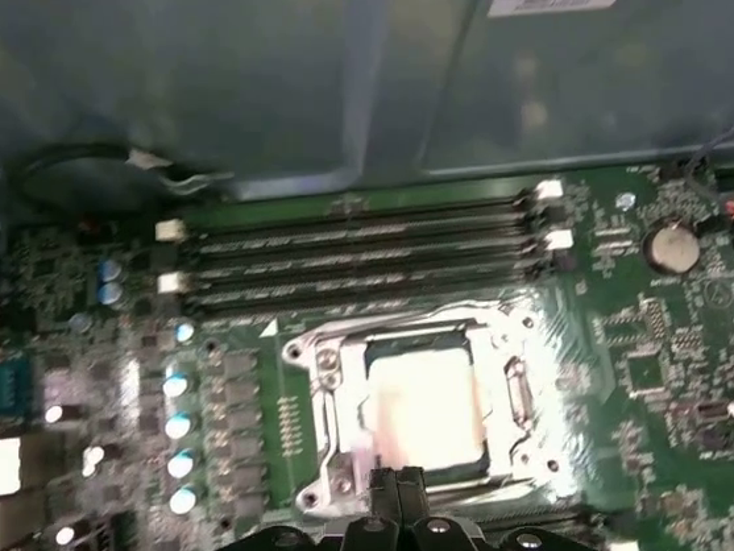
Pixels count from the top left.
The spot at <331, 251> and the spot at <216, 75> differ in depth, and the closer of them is the spot at <216, 75>.
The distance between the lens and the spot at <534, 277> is 217 millimetres.
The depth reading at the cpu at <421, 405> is 198 millimetres.
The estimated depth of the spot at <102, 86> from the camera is 136 millimetres.
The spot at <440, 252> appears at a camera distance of 216 millimetres.
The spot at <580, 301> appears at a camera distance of 217 millimetres.
